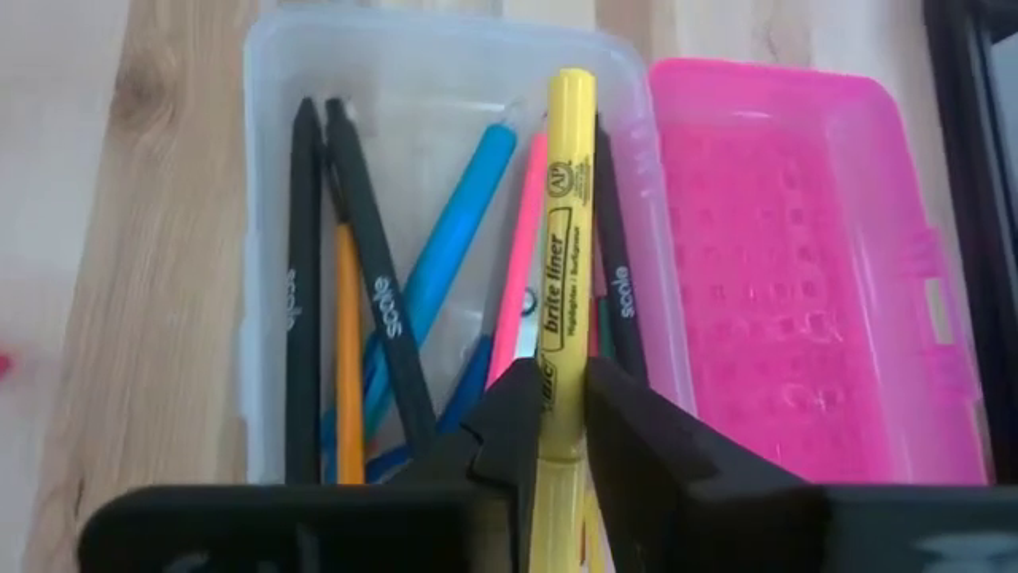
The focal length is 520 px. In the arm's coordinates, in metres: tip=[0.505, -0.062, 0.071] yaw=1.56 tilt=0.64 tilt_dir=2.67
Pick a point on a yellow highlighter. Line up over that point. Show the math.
Yellow highlighter: pixel (560, 239)
Spot straight below the gripper: (560, 377)
Error right in the image: about -0.006 m
Error up in the image: about 0.026 m
Image right, in the arm's axes = (cos(yaw), sin(yaw)) = (cos(1.56), sin(1.56)) = (0.011, 1.000)
Image up, in the arm's axes = (-sin(yaw), cos(yaw)) = (-1.000, 0.011)
Move = error right * image right + error up * image up = -0.006 * (0.011, 1.000) + 0.026 * (-1.000, 0.011) = (-0.026, -0.006) m
New position = tip + move = (0.505, -0.062) + (-0.026, -0.006) = (0.479, -0.068) m
Distance to move = sqrt((-0.026)^2 + (-0.006)^2) = 0.027 m
Lined up before the move (within 0.02 m)? 0.027 >= 0.02, so no
